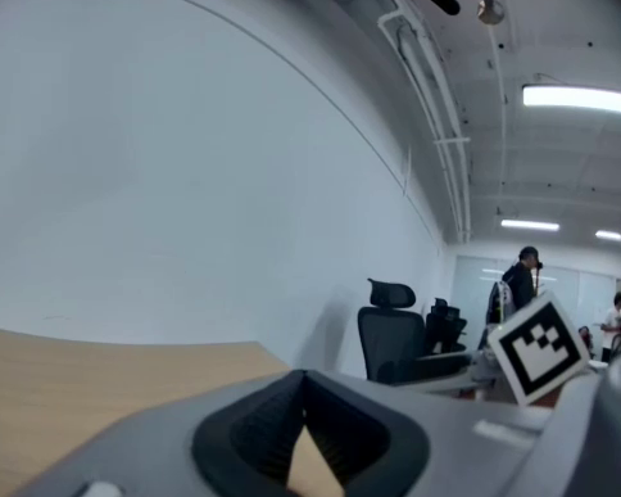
- Camera distance of the spot at (424, 206)?
(A) 2.52 m
(B) 1.49 m
(C) 4.28 m
(D) 7.26 m
- (A) 2.52 m
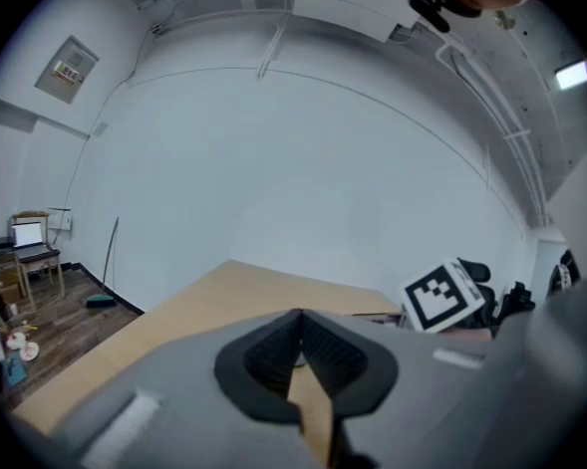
- Camera distance of the spot at (210, 214)?
(A) 0.45 m
(B) 0.81 m
- (B) 0.81 m
